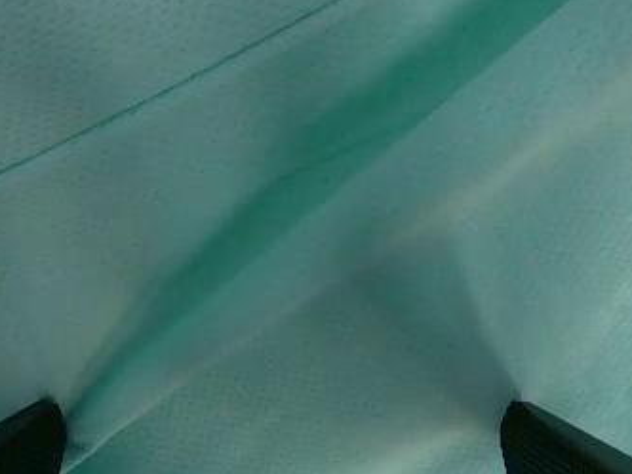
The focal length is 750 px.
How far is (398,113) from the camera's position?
120 mm

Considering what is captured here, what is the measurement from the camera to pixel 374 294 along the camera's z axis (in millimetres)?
133

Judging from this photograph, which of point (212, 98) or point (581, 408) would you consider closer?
point (212, 98)

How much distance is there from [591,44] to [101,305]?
0.090m

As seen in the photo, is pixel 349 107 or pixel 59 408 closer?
pixel 349 107

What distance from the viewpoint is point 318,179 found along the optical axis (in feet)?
0.408

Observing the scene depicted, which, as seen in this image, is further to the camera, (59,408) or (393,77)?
(59,408)

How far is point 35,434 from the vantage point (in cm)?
13.1

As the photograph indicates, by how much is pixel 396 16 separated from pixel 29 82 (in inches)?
2.19

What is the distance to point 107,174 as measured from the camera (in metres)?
0.121

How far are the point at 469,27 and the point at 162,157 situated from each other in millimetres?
51

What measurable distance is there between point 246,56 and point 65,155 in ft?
0.106

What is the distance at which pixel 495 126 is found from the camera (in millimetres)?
120

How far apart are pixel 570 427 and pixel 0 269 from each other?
102 millimetres

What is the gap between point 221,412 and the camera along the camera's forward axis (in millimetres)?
141

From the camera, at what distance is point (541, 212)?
0.420ft

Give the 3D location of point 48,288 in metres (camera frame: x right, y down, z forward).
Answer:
(-0.047, 0.009, 0.129)

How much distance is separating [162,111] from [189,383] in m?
0.051

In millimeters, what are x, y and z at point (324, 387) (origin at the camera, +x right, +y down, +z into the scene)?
(2, 29, 140)

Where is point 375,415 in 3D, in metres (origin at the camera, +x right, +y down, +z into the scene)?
(0.012, 0.035, 0.143)

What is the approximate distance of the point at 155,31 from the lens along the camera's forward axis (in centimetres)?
11.3
